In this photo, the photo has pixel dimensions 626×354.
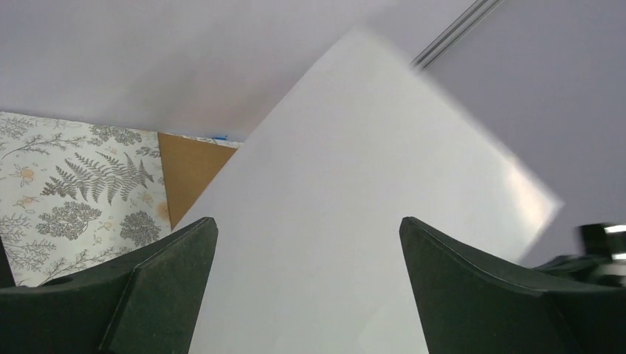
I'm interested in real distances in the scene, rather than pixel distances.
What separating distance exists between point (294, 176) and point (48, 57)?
0.390 metres

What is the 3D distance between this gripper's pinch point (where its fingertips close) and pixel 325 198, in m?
0.169

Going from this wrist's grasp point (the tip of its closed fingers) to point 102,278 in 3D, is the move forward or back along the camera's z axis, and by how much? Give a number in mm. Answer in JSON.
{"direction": "back", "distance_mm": 75}

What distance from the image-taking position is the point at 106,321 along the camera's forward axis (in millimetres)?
69

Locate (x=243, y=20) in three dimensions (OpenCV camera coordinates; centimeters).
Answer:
(-11.3, -25.7, 50.5)

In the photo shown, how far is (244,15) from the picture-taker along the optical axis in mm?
499

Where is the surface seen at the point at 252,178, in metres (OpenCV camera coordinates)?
(-0.062, -0.002, 0.316)

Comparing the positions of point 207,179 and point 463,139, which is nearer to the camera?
point 463,139

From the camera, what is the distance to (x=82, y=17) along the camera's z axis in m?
0.400

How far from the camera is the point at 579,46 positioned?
0.634 metres

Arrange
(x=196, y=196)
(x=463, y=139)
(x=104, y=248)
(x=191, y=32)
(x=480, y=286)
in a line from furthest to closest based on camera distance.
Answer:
1. (x=196, y=196)
2. (x=191, y=32)
3. (x=104, y=248)
4. (x=463, y=139)
5. (x=480, y=286)

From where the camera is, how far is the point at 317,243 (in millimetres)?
310

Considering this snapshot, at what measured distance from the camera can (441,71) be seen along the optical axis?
2.655ft

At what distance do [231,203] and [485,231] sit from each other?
0.256 m

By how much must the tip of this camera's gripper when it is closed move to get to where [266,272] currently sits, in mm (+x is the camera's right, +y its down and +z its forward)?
(-44, 69, 153)

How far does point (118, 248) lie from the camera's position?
1.487 feet

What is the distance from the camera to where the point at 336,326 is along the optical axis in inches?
11.88

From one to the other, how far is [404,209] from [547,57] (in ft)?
1.992

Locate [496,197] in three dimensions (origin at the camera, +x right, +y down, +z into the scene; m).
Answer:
(0.190, 0.017, 0.329)

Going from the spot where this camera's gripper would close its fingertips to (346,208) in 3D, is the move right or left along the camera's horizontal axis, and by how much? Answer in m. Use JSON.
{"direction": "right", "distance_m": 0.034}

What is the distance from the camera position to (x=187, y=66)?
0.534 m

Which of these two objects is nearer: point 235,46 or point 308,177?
point 308,177

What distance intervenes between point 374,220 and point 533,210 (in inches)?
6.70

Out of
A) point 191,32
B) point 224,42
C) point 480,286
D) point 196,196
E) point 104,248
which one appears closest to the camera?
point 480,286

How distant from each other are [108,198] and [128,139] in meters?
0.134

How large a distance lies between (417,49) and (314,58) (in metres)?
0.301
